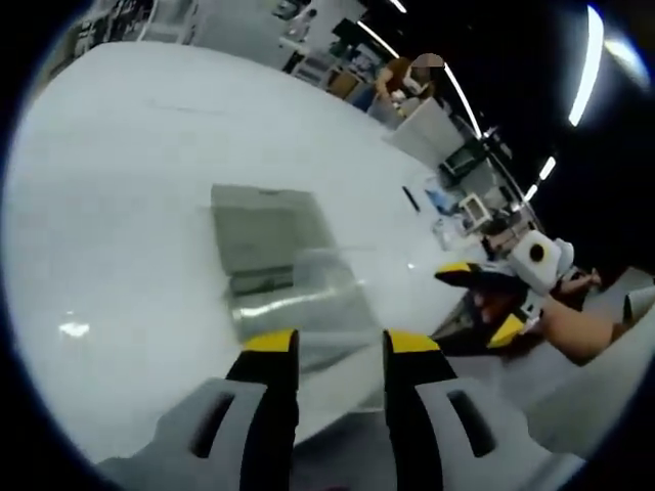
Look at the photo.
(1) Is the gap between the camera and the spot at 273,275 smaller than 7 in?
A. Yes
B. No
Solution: B. No
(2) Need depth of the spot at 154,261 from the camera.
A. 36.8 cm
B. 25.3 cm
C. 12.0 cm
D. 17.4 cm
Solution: D. 17.4 cm
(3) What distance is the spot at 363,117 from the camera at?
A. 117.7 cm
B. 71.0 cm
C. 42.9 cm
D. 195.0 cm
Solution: A. 117.7 cm
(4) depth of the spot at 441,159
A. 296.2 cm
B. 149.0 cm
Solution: B. 149.0 cm
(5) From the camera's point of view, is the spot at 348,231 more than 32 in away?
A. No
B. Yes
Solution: A. No
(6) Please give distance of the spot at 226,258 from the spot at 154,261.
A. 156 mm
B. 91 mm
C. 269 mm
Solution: B. 91 mm
